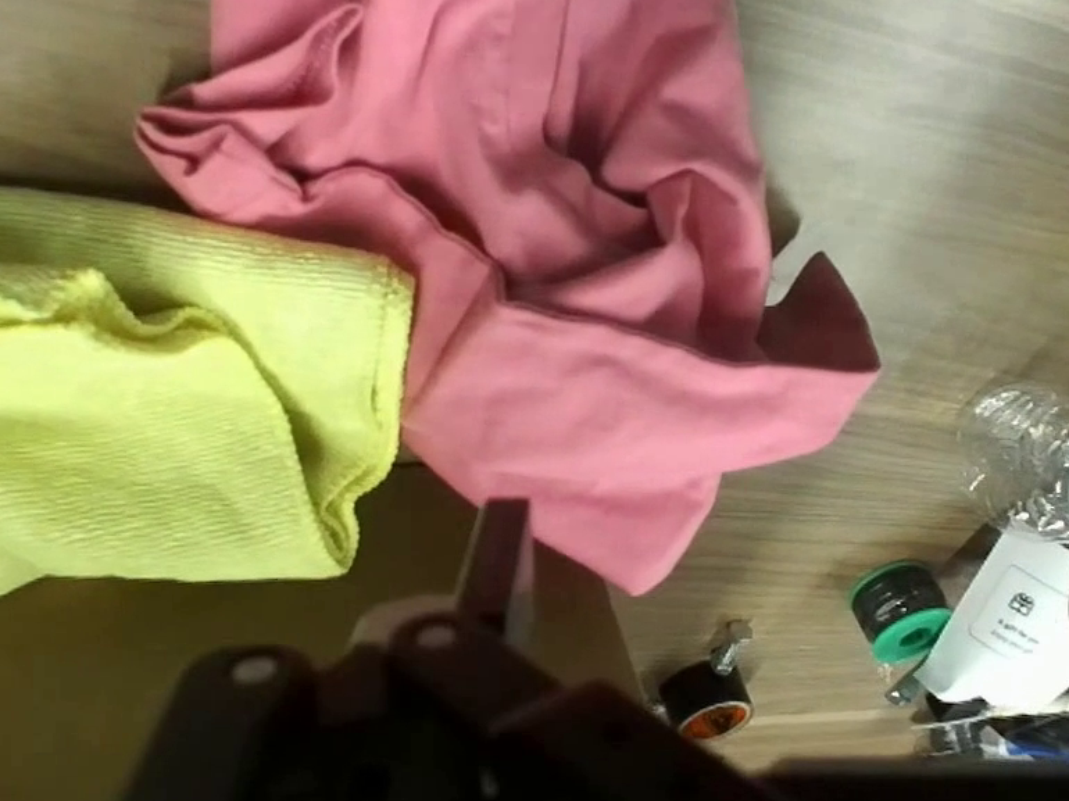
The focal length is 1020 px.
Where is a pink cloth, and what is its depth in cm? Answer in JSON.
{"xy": [465, 113], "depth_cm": 25.7}
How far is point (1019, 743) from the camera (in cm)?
63.0
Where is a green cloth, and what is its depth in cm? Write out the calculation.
Location: (64, 386)
Opposite edges: (67, 196), (67, 575)
Span in the image = 575 - 196 = 379 px
Actual span ≈ 10.6 cm
Distance = focal length * actual span / span in the image = 1020 * 10.6 / 379 = 28.5 cm
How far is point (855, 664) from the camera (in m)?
0.616
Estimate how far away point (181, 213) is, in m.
0.267
